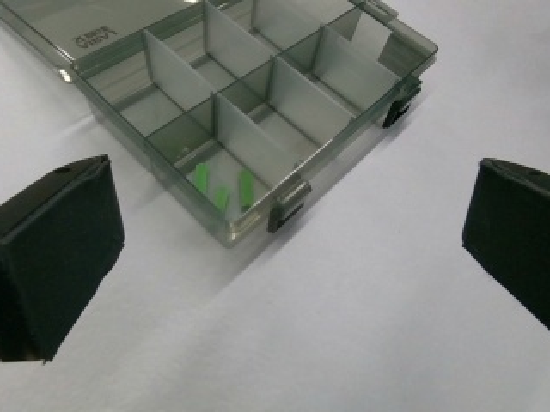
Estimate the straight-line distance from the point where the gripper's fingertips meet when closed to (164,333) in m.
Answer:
0.11

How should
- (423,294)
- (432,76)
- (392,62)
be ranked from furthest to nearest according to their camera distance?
(432,76) → (392,62) → (423,294)

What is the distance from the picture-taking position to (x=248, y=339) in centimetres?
18.6

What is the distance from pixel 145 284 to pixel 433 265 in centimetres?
16.4

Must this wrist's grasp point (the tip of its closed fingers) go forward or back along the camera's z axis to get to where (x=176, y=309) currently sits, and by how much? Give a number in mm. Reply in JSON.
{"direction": "forward", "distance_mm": 79}

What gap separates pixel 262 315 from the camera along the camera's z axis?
0.630ft

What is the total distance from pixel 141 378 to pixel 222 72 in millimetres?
202

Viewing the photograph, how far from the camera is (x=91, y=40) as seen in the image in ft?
0.85

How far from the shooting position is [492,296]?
0.716 ft

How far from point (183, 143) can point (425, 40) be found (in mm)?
176

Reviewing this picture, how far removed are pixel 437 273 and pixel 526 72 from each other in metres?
0.23

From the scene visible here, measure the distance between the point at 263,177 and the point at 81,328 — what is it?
0.408 feet

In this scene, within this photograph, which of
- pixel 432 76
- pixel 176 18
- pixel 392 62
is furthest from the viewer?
pixel 432 76

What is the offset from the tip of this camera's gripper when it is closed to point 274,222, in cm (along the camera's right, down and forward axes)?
(-0.4, 1.3, 9.2)

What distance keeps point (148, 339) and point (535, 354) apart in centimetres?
20.8

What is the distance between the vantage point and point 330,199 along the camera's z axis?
23.1 centimetres

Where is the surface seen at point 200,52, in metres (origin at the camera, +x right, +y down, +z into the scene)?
(-0.055, -0.113, 0.273)

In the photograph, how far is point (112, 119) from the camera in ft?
0.64

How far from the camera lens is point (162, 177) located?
215 millimetres

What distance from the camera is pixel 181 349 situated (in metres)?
0.18

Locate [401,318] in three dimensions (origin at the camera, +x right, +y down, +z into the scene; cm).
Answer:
(6.9, 6.1, 20.3)

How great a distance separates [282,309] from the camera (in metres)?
0.20

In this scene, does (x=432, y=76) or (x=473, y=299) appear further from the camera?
(x=432, y=76)

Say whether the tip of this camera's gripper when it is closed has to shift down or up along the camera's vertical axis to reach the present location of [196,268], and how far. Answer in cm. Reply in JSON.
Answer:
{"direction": "down", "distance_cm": 3.8}

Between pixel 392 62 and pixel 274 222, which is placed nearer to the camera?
pixel 274 222

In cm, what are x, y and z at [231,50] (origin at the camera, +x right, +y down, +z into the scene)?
(-3.0, -10.6, 25.3)

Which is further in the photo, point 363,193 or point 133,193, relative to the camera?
point 363,193
